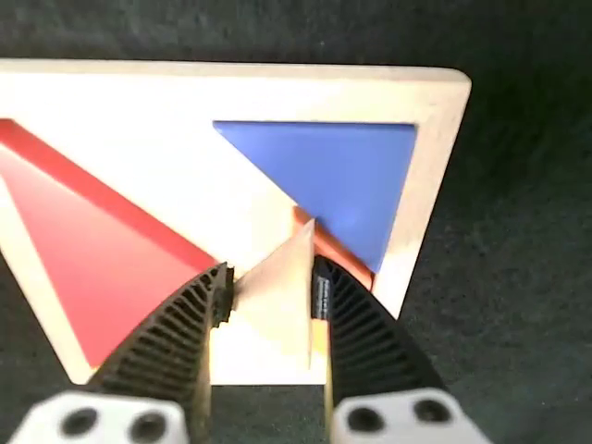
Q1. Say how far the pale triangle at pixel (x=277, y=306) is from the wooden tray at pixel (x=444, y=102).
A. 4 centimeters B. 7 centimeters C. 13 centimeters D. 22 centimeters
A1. B

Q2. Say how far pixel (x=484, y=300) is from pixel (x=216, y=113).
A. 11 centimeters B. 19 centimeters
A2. A

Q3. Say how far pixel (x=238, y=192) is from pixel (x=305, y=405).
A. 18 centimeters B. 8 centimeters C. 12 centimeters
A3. C

